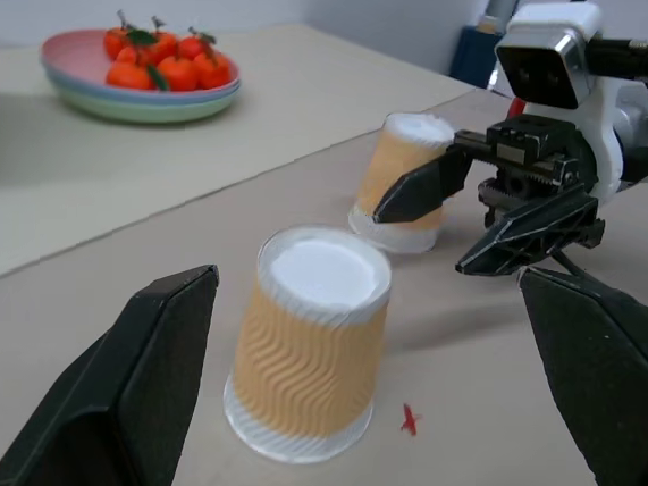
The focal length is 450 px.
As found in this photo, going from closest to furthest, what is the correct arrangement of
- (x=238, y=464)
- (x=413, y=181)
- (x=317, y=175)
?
(x=238, y=464)
(x=413, y=181)
(x=317, y=175)

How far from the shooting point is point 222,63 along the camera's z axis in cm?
48.7

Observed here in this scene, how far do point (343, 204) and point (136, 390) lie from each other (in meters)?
0.313

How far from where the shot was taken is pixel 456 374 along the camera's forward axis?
0.786 ft

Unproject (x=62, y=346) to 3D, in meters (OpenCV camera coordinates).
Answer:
(-0.128, 0.051, 0.217)

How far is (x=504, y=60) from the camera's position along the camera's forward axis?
24.3 cm

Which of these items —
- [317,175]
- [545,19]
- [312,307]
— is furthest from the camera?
[317,175]

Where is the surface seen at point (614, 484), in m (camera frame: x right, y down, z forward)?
(0.046, 0.038, 0.068)

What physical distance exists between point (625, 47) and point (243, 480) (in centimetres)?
25.8

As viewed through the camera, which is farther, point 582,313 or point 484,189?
point 484,189

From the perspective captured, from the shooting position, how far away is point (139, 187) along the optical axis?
34.1cm

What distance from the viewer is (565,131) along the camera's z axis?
0.237m

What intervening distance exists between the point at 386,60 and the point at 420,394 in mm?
694

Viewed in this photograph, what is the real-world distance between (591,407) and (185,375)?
71 millimetres

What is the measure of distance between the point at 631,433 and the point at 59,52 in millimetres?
545

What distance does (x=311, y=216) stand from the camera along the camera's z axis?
0.347 m

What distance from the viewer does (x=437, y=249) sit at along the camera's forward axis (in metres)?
0.335

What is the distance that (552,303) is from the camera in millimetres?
87

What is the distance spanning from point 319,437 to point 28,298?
0.564ft

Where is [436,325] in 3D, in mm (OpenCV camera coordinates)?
(67, 50, 267)

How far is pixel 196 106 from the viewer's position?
42.4cm

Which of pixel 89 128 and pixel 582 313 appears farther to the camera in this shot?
pixel 89 128

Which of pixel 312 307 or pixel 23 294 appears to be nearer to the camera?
pixel 312 307
